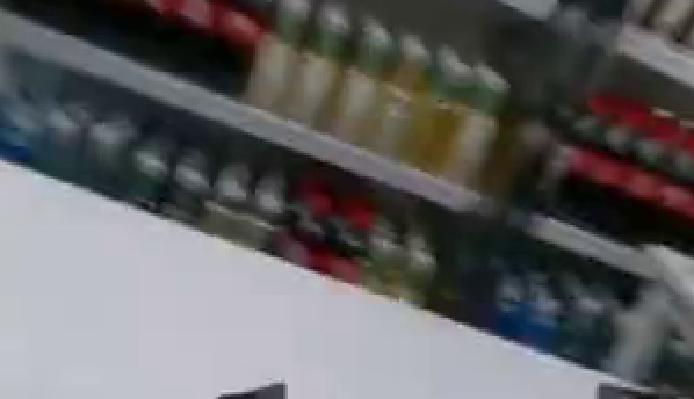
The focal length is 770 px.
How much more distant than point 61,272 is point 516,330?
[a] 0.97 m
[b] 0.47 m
a
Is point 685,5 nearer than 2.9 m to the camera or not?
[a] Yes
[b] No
a
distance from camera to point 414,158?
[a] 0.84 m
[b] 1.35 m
b
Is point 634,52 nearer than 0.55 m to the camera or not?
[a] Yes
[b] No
b
